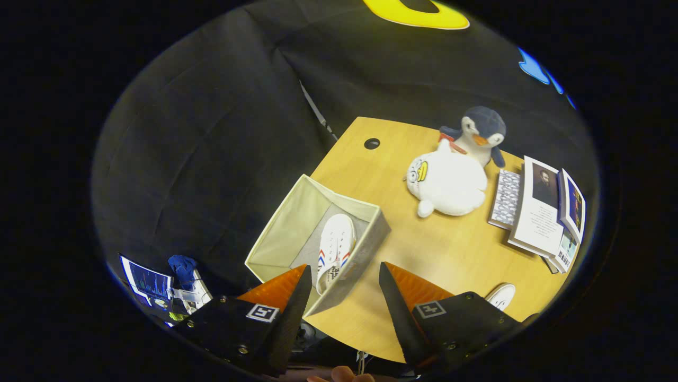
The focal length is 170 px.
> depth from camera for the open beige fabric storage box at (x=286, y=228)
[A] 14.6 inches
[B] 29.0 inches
[A]
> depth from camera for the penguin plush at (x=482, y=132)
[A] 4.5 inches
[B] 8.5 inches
[B]
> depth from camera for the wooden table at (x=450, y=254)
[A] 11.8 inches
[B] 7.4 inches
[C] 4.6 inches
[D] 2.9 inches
[A]
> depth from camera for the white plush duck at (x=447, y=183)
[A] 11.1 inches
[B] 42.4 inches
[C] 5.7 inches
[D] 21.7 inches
[A]
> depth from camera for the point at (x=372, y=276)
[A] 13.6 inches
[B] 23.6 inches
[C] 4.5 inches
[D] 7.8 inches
[A]
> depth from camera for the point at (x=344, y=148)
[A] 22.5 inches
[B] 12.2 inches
[A]
